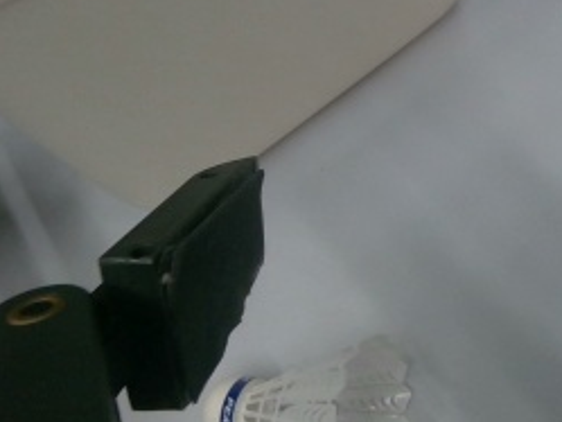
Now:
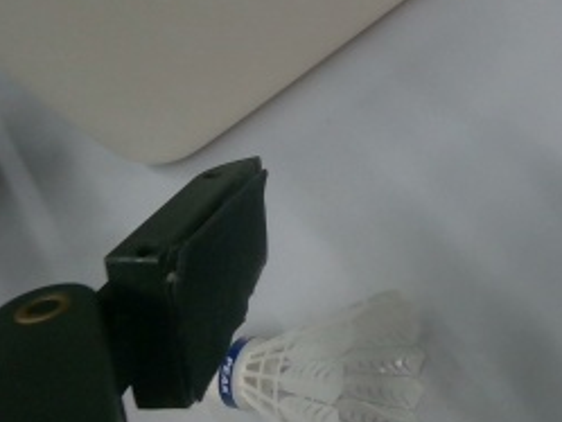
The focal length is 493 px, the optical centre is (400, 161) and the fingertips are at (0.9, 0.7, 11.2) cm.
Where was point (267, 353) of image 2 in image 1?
[266, 393]
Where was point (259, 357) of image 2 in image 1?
[258, 397]
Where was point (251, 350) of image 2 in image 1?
[251, 391]
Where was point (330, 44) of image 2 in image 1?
[329, 93]
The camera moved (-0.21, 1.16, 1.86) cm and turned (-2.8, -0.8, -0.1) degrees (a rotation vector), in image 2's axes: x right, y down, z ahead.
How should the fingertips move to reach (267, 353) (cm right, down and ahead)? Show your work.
Same point in image 1: (266, 393)
Lens distortion: small, but there's too little parallax to triangulate reliably
Depth ~ 17.2 cm
Right of the camera = (x - centre x) * depth / focal length = (267 - 400) * 17.2 / 493 = -4.6 cm
Down from the camera = (y - centre y) * depth / focal length = (353 - 161) * 17.2 / 493 = 6.7 cm
Offset = (right, down, depth) - fingertips = (-4.6, 6.7, 17.2) - (0.9, 0.7, 11.2) = (-5.5, 6.0, 6.0) cm
Would closing now pinch that exact spot? no
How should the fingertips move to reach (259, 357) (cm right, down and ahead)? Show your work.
Same point in image 1: (258, 397)
Lens distortion: small, but there's too little parallax to triangulate reliably
Depth ~ 17.2 cm
Right of the camera = (x - centre x) * depth / focal length = (259 - 400) * 17.2 / 493 = -4.9 cm
Down from the camera = (y - centre y) * depth / focal length = (357 - 161) * 17.2 / 493 = 6.8 cm
Offset = (right, down, depth) - fingertips = (-4.9, 6.8, 17.2) - (0.9, 0.7, 11.2) = (-5.8, 6.1, 6.0) cm
Would closing now pinch that exact spot? no
